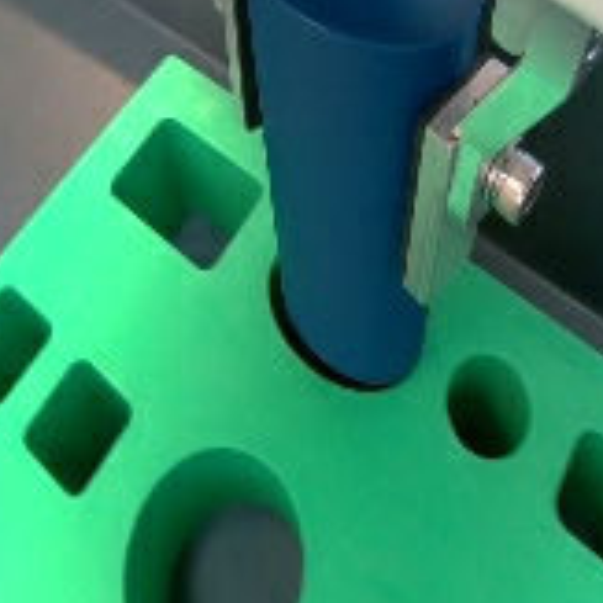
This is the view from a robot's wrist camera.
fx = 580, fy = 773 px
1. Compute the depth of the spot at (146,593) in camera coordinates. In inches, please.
7.4 inches
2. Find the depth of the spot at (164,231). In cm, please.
26.5 centimetres
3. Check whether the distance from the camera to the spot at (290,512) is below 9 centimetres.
no
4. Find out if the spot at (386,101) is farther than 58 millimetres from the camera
yes
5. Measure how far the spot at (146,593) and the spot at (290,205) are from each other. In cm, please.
10.9 centimetres
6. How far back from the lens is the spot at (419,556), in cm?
16.6 centimetres
